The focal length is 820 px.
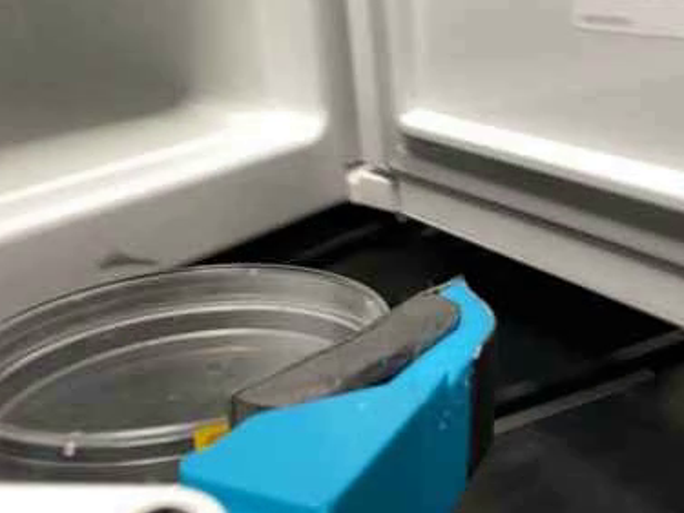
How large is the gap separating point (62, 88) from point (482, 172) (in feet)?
0.96

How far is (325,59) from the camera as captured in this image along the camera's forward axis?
1.110ft

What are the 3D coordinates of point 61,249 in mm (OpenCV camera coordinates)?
(-91, -3, 280)

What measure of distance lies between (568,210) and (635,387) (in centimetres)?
6.8

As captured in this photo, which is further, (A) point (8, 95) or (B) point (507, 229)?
(A) point (8, 95)

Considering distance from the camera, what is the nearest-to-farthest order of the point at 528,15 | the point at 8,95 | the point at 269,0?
the point at 528,15 < the point at 269,0 < the point at 8,95

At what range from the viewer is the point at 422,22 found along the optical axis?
0.955 ft

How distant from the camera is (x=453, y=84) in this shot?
0.939ft

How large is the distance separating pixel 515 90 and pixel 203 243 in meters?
0.13

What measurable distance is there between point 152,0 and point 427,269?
191 millimetres

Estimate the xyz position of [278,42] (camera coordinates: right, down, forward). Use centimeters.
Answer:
(-2.7, -9.0, 34.9)

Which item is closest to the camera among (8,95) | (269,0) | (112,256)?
(112,256)

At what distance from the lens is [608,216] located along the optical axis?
0.23 m

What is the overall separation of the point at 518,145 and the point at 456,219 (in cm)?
5.7

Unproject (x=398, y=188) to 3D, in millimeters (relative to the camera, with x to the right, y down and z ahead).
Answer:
(24, -29, 347)

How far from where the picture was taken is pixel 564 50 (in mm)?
234

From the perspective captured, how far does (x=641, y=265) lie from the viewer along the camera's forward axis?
0.764ft

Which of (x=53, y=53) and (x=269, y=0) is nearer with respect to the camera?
(x=269, y=0)

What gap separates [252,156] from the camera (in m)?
0.33

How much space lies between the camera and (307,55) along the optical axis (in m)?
0.34

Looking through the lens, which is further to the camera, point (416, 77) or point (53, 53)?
point (53, 53)

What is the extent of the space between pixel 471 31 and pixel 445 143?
40mm

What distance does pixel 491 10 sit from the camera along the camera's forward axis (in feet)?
0.84
